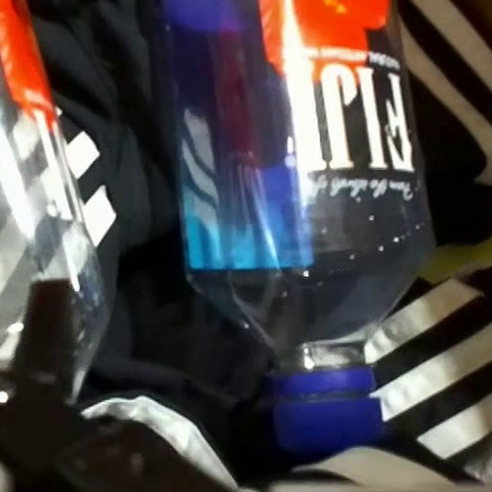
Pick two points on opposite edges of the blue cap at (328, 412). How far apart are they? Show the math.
Actual size ~ 3.0 cm
Edges: (273, 418), (379, 407)
Apparent size = sqrt((379 - 273)**2 + (418 - 407)**2) = 107 px
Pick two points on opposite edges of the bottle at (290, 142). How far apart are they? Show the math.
Actual size ~ 6.9 cm
Edges: (178, 158), (413, 126)
Apparent size = sqrt((413 - 178)**2 + (158 - 126)**2) = 237 px
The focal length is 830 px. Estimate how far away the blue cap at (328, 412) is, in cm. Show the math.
Depth = focal length * actual size / apparent size = 830 * 3.0 / 107 = 23.3 cm
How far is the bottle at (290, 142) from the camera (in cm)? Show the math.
Depth = focal length * actual size / apparent size = 830 * 6.9 / 237 = 24.2 cm
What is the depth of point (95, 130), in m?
0.28
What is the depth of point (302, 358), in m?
0.24
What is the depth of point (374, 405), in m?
0.23
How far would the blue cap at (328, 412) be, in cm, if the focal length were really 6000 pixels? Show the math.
Depth = focal length * actual size / apparent size = 6000 * 3.0 / 107 = 168.2 cm
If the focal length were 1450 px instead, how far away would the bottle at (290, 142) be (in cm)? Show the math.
Depth = focal length * actual size / apparent size = 1450 * 6.9 / 237 = 42.2 cm
